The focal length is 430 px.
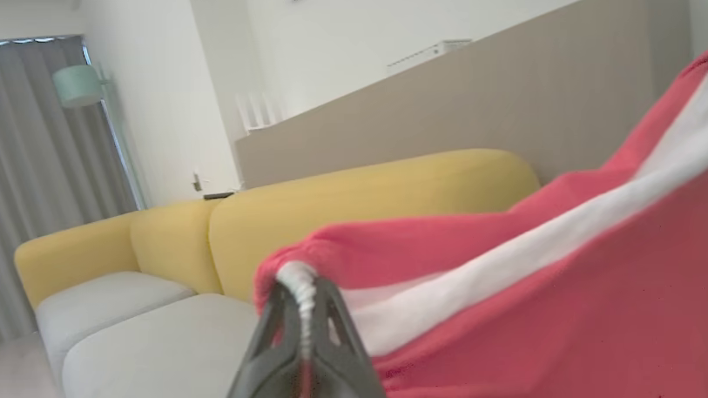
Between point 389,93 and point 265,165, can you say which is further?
point 265,165

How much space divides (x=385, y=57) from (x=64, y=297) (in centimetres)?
185.2

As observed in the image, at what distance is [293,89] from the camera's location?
187.0 centimetres

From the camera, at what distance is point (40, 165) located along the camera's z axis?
2866 millimetres

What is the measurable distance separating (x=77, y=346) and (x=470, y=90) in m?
1.32

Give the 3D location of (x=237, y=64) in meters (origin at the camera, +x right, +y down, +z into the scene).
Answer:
(-0.513, -0.586, 1.911)

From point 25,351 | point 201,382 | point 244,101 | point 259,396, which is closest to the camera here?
point 259,396

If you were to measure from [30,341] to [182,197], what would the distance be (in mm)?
1440

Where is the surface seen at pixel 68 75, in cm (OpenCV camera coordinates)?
(-179.5, -79.2, 259.1)

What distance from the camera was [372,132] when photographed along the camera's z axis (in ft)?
4.10

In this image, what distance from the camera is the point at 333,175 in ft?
3.69

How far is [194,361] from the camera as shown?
0.85 metres

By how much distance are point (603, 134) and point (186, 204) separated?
1.53 meters

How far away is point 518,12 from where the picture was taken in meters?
1.15

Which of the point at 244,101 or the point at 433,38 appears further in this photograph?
the point at 244,101

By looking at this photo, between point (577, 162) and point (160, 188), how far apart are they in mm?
2477

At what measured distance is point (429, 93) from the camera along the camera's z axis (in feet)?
3.56

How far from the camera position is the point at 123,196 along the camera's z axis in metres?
3.22

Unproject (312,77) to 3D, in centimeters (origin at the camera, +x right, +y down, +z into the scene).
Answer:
(-17.0, -48.1, 176.8)

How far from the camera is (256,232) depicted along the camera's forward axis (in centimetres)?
125.7

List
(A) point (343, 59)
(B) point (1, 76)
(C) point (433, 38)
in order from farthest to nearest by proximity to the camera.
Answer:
1. (B) point (1, 76)
2. (A) point (343, 59)
3. (C) point (433, 38)

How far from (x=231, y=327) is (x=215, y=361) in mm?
224

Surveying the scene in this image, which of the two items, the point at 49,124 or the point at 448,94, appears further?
the point at 49,124
